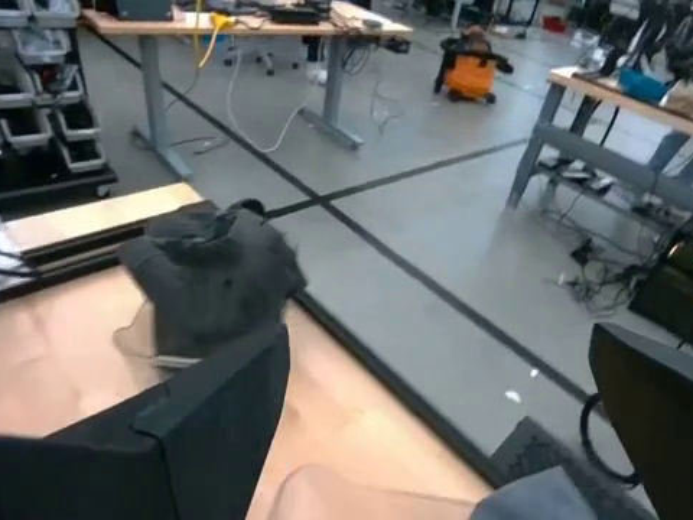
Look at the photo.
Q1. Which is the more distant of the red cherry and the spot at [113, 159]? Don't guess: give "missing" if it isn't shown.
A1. missing

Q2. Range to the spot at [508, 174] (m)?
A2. approximately 3.30 meters

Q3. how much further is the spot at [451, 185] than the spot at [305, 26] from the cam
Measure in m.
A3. approximately 0.51 meters

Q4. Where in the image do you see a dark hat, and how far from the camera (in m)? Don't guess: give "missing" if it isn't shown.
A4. [210, 275], 0.57 meters

